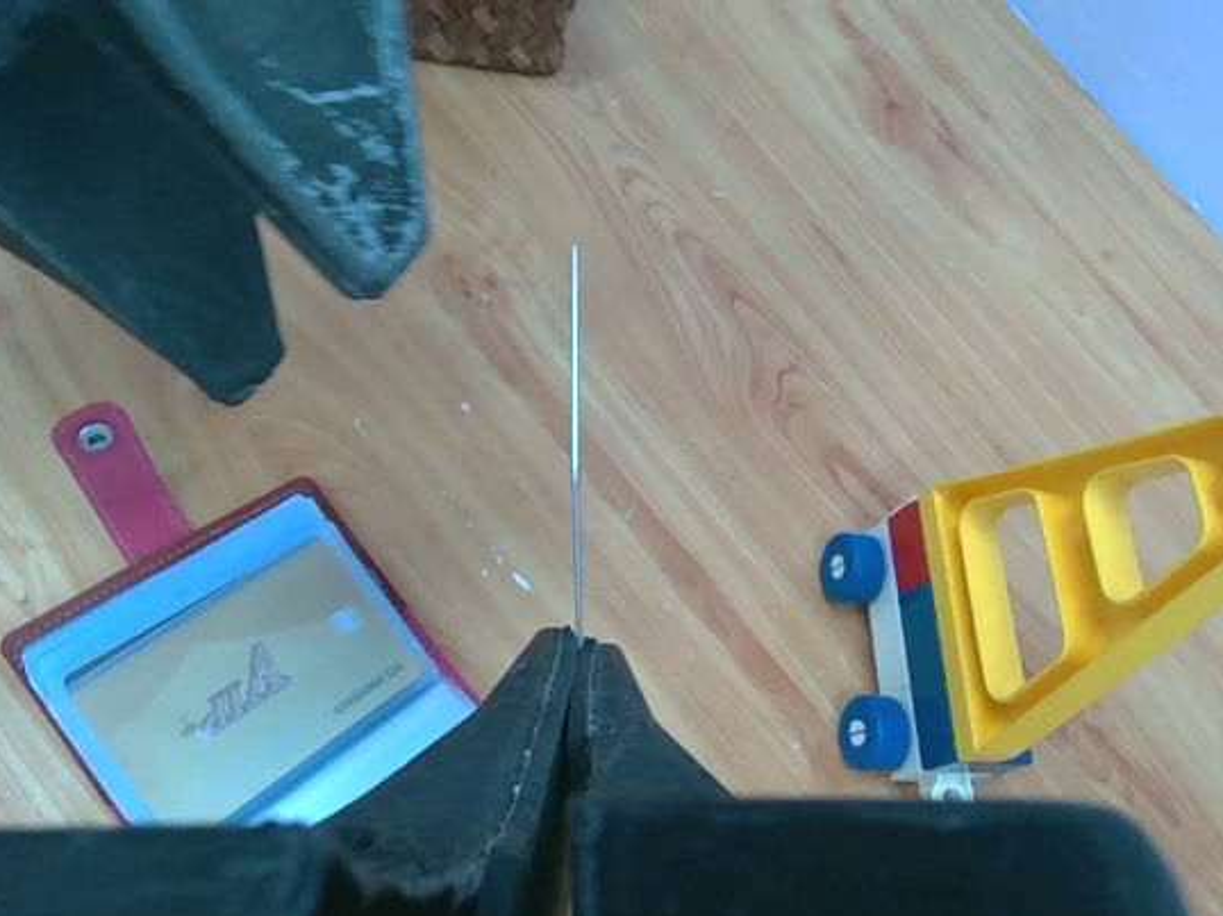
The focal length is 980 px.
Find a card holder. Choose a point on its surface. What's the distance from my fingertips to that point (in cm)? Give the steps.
Where the fingertips would meet: at (576, 658), depth ≈ 14.9 cm
Card holder: at (239, 680), depth ≈ 28.7 cm
Forward = object depth − fingertip depth = 28.7 − 14.9 = 13.8 cm
Right of the fingertips ≈ -10.5 cm
Down from the fingertips ≈ 2.3 cm
Total distance = √(forward² + right² + down²) = √(13.8² + (-10.5)² + 2.3²) = 17.5 cm
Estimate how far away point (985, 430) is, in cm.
44.7
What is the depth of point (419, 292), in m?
0.373
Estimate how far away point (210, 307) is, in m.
0.153
